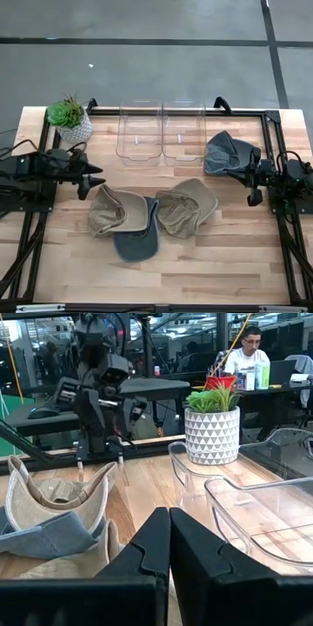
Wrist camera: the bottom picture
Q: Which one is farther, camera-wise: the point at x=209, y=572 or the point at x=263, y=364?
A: point at x=263, y=364
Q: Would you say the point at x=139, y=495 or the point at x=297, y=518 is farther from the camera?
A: point at x=139, y=495
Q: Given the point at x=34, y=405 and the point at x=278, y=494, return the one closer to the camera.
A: point at x=278, y=494
